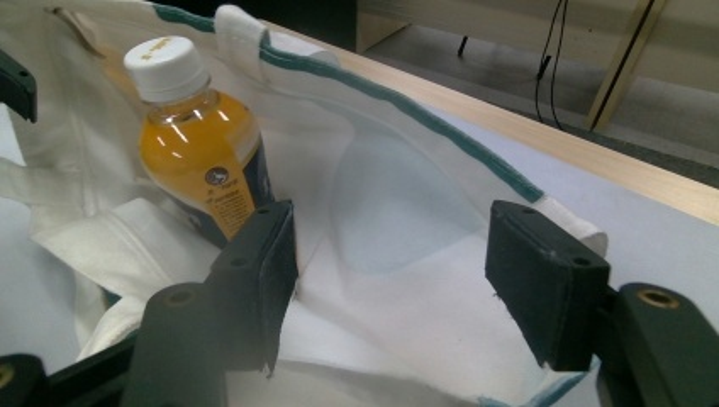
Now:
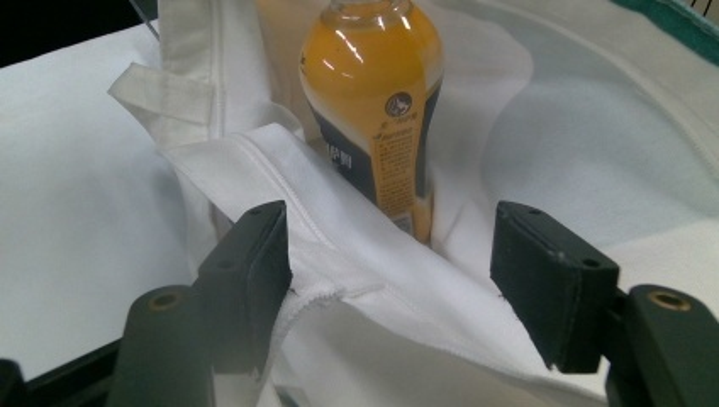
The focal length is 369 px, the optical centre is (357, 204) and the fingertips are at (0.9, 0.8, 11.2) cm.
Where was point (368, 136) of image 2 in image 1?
[202, 201]
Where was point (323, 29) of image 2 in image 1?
[150, 126]
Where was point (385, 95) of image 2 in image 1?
[204, 171]
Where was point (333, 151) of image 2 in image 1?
[186, 215]
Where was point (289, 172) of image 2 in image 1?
[147, 236]
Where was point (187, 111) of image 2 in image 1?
[58, 197]
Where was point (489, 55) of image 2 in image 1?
[315, 119]
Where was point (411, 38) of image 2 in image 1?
[220, 124]
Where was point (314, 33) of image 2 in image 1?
[144, 129]
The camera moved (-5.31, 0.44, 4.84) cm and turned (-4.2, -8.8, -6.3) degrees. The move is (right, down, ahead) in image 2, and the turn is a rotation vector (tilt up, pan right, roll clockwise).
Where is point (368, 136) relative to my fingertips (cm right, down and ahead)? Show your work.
Match in image 1: (202, 201)
Lens distortion: small
Corrected for the turn = (202, 201) rotated by (4.2, 8.8, 6.3) degrees = (267, 161)
Parallax in x = 267 − 368 = -101 px
Pixels from centre = 267 − 357 = -90 px
Depth = (focal length × move right − pixels from centre × move ahead) / parallax = (369 × (-5.31) − (-90) × 4.84) / (-101) = (-1959.39 − (-435.6)) / (-101) = -1523.79 / (-101) = 15.1 cm
Right of the camera = (x − centre x) × depth / focal length = (368 − 357) × 15.1 / 369 = 0.5 cm
Down from the camera = (y − centre y) × depth / focal length = (136 − 204) × 15.1 / 369 = -2.8 cm
Offset = (right, down, depth) − fingertips = (0.5, -2.8, 15.1) − (0.9, 0.8, 11.2) = (-0.4, -3.6, 3.9) cm
If I closed now, would that point be between the fingertips? no
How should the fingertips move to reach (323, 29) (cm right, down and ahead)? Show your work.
Match in image 1: (150, 126)
Lens distortion: small
Corrected for the turn = (150, 126) rotated by (4.2, 8.8, 6.3) degrees = (226, 85)
Parallax in x = 226 − 323 = -97 px
Pixels from centre = 226 − 357 = -131 px
Depth = (focal length × move right − pixels from centre × move ahead) / parallax = (369 × (-5.31) − (-131) × 4.84) / (-97) = (-1959.39 − (-634.04)) / (-97) = -1325.35 / (-97) = 13.7 cm
Right of the camera = (x − centre x) × depth / focal length = (323 − 357) × 13.7 / 369 = -1.3 cm
Down from the camera = (y − centre y) × depth / focal length = (29 − 204) × 13.7 / 369 = -6.5 cm
Offset = (right, down, depth) − fingertips = (-1.3, -6.5, 13.7) − (0.9, 0.8, 11.2) = (-2.2, -7.3, 2.5) cm
If I closed now, would that point be between the fingertips? no
